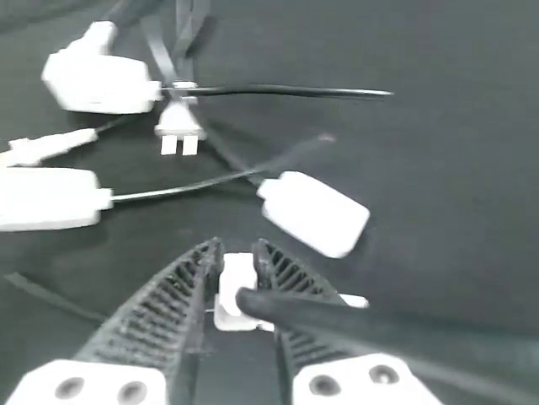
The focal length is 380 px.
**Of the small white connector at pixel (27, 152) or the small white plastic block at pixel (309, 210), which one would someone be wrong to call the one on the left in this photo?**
The small white plastic block.

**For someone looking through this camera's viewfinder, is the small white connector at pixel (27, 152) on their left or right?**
Left.

